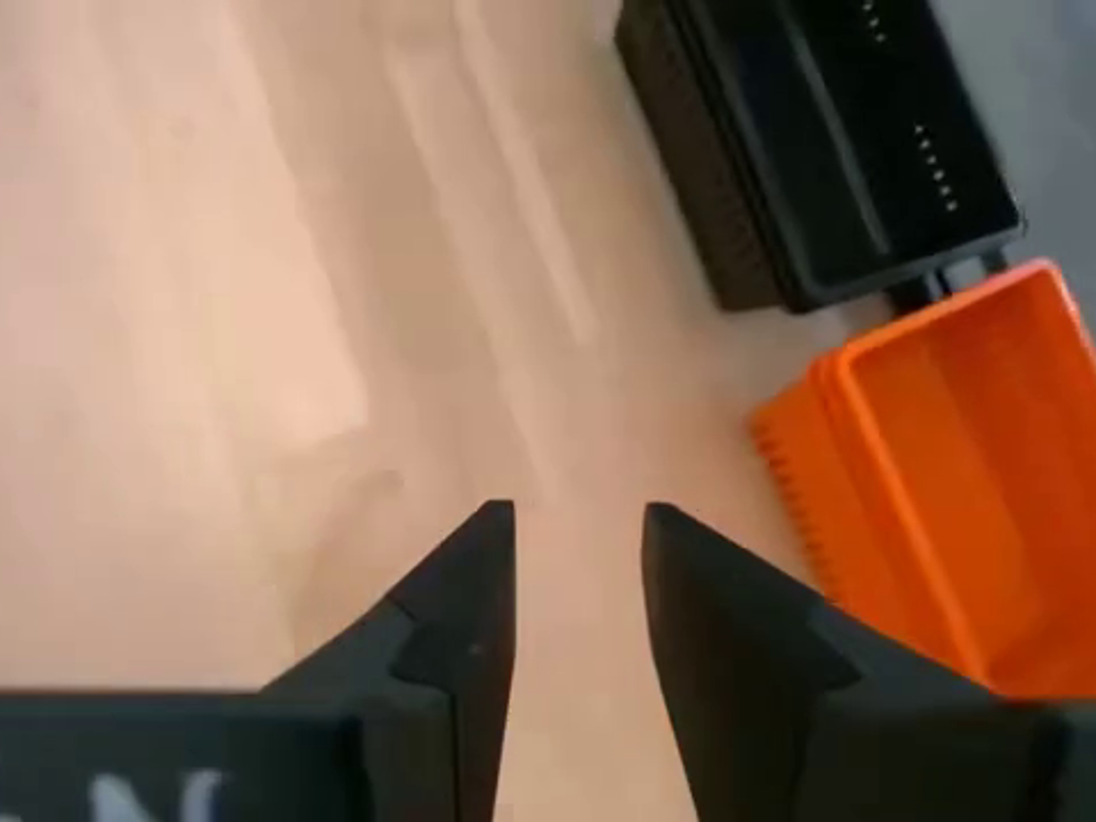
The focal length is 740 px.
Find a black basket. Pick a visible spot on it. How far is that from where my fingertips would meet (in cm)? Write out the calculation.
Where the fingertips would meet: at (582, 537), depth ≈ 10.9 cm
Black basket: at (804, 101), depth ≈ 33.0 cm
Forward = object depth − fingertip depth = 33.0 − 10.9 = 22.1 cm
Right of the fingertips ≈ 12.2 cm
Down from the fingertips ≈ -15.8 cm
Straight-line distance = √(forward² + right² + down²) = √(22.1² + 12.2² + (-15.8)²) = 29.8 cm
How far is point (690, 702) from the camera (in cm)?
8.3
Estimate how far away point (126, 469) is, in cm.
22.3
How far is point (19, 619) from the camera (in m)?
0.207
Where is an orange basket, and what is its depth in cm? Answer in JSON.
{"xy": [973, 492], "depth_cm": 32.7}
